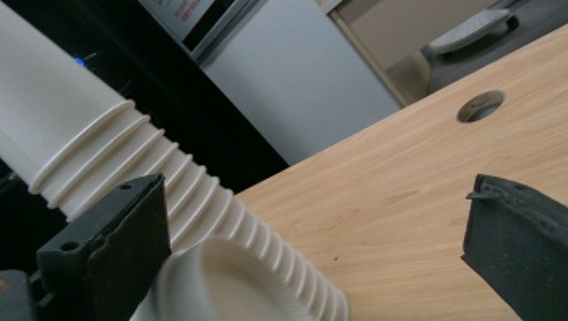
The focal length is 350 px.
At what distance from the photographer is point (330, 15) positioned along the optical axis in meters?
1.48

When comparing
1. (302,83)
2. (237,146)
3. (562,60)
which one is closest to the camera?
(562,60)

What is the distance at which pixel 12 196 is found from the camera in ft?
3.91

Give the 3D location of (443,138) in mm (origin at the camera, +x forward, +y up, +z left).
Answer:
(375, 23, -171)

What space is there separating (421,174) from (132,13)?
1.50 meters

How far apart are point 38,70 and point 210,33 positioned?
164.2cm

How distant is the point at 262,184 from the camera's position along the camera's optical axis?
2.303 feet

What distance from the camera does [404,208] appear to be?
1.108ft

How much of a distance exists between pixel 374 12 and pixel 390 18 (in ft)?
0.23

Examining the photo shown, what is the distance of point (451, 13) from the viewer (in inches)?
52.52

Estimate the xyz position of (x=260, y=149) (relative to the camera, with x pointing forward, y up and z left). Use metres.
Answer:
(1.675, 0.049, 0.111)

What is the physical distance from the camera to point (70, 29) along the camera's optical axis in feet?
4.54

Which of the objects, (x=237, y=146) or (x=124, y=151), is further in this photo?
(x=237, y=146)

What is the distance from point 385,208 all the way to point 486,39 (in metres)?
1.80

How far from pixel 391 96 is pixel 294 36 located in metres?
0.52

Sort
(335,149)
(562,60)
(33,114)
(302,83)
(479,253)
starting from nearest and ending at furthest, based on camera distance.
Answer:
(479,253), (33,114), (562,60), (335,149), (302,83)

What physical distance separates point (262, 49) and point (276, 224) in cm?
134.0

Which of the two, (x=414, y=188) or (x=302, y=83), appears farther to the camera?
(x=302, y=83)

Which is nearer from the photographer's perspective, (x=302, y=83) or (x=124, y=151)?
(x=124, y=151)

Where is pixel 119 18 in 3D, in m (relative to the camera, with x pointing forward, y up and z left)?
(1.433, 0.575, 0.667)

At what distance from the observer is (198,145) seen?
1.57 meters

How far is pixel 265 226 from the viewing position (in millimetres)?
272

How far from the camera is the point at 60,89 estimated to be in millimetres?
217
